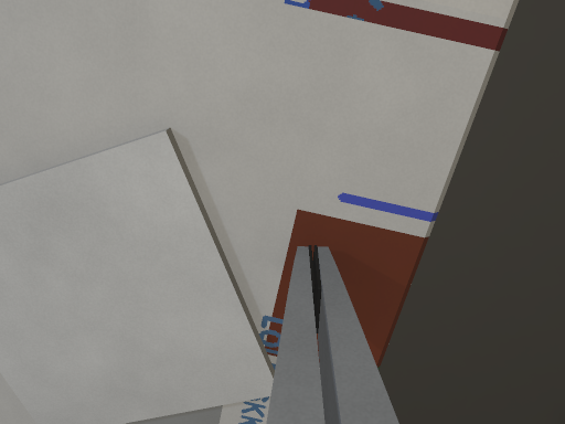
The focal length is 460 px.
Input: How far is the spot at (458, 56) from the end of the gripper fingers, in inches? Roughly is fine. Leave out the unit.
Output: 3
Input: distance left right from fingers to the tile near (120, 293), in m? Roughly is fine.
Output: left by 0.07
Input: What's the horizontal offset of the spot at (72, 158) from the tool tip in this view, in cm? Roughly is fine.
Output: left by 8
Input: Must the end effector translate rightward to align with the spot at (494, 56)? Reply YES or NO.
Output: YES
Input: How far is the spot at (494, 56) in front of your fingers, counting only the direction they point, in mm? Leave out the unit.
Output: 6
